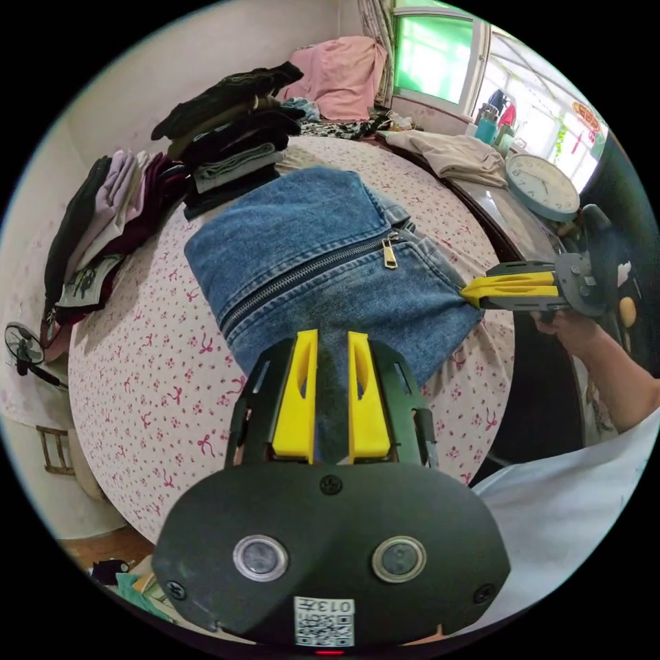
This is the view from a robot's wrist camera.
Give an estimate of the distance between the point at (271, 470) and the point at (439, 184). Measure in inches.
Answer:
approx. 26.9in
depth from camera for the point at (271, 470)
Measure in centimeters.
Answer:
approx. 4.8cm
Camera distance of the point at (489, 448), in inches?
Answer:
approx. 8.2in
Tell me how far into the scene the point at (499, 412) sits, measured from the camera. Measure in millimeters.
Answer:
approx. 223mm
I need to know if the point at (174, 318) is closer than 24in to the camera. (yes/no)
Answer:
yes
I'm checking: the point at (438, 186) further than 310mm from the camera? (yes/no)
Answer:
yes
